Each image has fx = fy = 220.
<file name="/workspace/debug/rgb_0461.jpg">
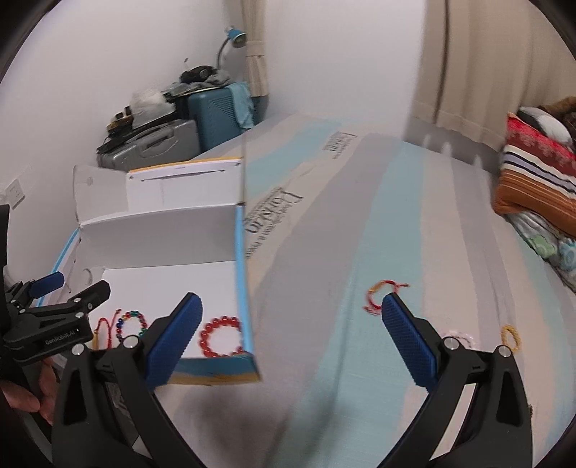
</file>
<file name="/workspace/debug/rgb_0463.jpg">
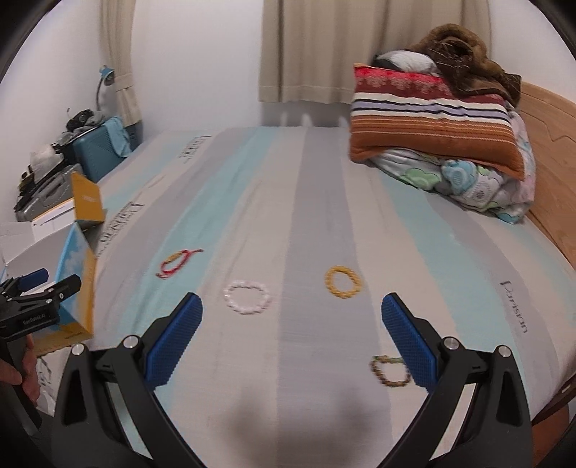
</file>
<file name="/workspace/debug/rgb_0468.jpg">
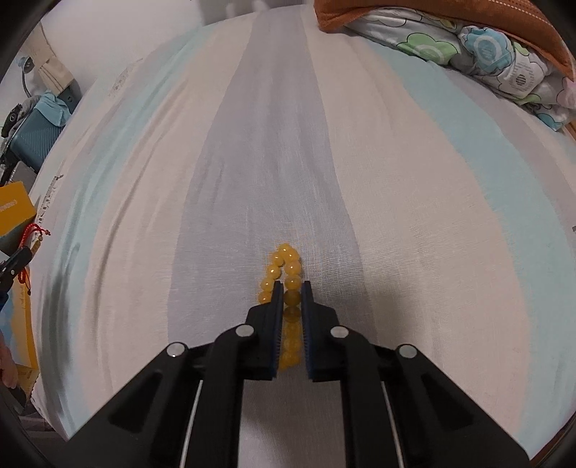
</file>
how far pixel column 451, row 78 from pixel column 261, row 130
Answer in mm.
About 427 mm.
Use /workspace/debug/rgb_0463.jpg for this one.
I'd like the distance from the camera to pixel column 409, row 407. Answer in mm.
About 201 mm.
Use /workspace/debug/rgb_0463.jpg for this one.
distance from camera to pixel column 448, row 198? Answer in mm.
About 653 mm.
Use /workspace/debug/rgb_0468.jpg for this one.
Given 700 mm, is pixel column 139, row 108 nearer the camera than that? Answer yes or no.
Yes.
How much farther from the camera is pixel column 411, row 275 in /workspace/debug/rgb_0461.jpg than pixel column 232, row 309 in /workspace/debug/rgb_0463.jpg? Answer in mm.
59 mm.
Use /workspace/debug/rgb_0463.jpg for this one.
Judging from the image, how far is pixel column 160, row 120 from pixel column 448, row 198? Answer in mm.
About 1554 mm.
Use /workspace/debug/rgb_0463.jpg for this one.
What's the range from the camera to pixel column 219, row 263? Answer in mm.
About 404 mm.
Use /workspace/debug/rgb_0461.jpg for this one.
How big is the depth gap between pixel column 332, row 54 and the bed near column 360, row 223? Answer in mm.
About 349 mm.
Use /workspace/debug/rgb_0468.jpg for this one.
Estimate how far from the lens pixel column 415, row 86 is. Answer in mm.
About 263 mm.
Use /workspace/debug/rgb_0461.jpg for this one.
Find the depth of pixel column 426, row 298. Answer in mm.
About 343 mm.
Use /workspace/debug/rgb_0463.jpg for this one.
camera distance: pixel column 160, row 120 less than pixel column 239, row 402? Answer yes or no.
No.
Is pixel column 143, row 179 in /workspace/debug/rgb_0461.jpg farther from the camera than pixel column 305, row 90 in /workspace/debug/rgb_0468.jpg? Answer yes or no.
Yes.
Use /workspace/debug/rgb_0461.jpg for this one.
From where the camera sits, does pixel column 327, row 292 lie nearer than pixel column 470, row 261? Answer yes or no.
Yes.
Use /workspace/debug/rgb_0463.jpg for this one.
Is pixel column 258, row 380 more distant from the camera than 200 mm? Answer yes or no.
Yes.
